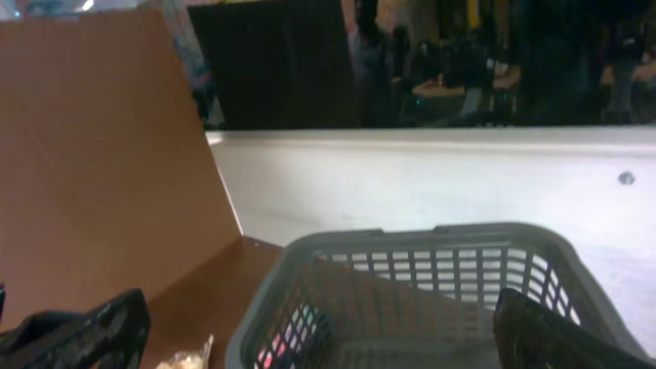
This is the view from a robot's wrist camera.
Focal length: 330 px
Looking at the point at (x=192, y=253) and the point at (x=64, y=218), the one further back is the point at (x=192, y=253).
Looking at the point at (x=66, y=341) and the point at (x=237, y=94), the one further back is the point at (x=237, y=94).
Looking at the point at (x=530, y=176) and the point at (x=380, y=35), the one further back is the point at (x=380, y=35).
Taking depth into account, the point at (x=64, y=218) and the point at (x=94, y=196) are eight centimetres apart.
